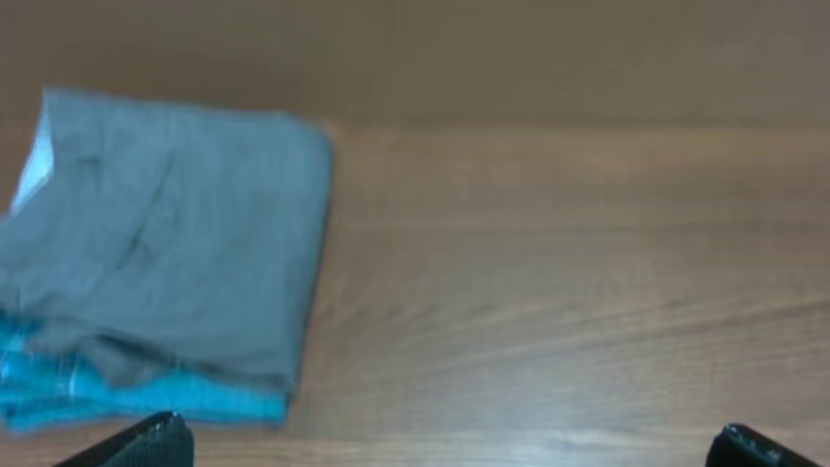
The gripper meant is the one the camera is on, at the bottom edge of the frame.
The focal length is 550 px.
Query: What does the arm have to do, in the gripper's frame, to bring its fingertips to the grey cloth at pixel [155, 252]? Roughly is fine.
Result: left 9 inches / down 4 inches / forward 12 inches
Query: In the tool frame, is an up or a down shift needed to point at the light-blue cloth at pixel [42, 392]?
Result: down
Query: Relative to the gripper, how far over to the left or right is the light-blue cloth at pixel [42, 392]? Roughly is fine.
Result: left 12 inches
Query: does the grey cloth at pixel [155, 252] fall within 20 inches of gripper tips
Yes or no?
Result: yes
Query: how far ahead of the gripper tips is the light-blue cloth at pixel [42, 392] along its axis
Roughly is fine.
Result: 9 inches
